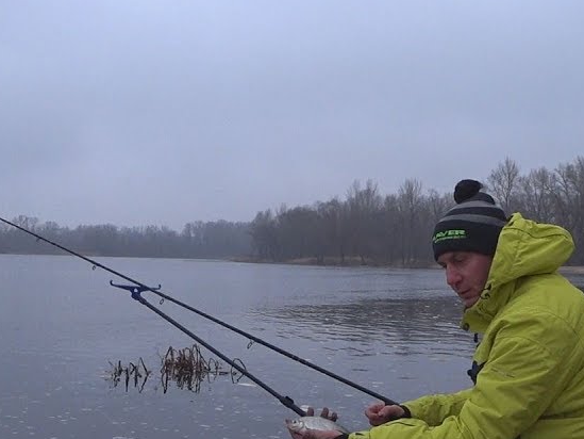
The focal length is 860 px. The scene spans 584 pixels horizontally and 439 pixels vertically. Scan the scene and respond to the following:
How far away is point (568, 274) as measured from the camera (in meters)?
67.1

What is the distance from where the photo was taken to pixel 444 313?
2748 centimetres

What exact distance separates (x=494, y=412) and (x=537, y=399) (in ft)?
0.47

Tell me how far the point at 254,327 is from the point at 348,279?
3876 cm

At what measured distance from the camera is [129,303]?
30.3 m

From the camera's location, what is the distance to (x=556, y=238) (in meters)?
3.03

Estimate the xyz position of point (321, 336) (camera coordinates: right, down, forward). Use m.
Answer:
(0.63, 2.64, 19.83)

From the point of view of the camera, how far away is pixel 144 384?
12.5 metres

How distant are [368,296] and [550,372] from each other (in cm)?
3476

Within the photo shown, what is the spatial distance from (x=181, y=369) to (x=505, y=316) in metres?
10.7

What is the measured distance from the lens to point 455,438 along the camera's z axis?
2.82 m

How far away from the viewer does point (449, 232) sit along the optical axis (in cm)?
322

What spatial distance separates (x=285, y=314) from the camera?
26220 millimetres

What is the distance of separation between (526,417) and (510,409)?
0.07 meters

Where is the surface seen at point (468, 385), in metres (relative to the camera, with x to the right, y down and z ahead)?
(2.46, 2.35, 12.71)

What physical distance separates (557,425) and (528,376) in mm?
267

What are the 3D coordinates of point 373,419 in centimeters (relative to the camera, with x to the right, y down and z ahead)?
(33, 82, 361)

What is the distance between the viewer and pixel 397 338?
1954 centimetres
